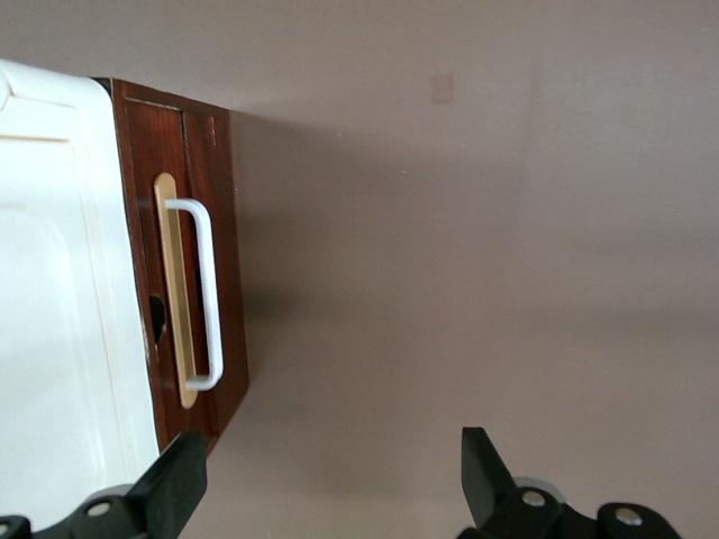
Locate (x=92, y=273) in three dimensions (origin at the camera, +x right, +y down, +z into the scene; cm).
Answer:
(-16.9, -0.1, 27.1)

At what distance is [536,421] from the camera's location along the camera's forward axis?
55.2cm

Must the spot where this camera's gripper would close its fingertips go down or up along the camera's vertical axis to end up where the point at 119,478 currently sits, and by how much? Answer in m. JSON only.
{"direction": "down", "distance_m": 0.090}

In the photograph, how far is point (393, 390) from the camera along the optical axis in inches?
21.88

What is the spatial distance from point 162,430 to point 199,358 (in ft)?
0.241

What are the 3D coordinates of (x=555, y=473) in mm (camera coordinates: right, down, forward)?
(254, 261, 572)

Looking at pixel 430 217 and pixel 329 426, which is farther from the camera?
pixel 329 426

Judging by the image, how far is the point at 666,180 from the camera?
18.13 inches

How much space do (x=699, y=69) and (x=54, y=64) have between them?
2.213 feet

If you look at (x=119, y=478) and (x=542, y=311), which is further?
(x=542, y=311)

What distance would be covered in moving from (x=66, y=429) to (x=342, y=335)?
32.3 centimetres

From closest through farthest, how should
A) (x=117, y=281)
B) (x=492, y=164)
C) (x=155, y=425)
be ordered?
(x=117, y=281) → (x=155, y=425) → (x=492, y=164)

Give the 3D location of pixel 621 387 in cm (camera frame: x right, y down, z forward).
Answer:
(31.7, 13.7, 53.0)

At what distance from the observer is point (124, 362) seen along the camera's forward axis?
305mm

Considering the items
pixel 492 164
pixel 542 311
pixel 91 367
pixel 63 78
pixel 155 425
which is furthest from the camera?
pixel 542 311

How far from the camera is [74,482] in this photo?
10.27 inches

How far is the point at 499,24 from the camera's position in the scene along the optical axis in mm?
432

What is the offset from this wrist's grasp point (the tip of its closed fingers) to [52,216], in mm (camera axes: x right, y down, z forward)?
(-160, -85, 76)

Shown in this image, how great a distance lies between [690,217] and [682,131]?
0.092 m

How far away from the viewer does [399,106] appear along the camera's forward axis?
0.461m

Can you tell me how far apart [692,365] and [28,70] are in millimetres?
671

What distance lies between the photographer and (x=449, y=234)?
1.623ft

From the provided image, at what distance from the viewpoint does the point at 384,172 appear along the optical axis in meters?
0.482

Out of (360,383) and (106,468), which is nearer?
(106,468)

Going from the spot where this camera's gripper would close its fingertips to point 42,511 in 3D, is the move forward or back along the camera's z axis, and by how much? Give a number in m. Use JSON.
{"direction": "forward", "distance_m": 0.075}

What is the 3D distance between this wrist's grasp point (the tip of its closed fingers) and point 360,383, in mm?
402

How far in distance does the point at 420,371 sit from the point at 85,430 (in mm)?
369
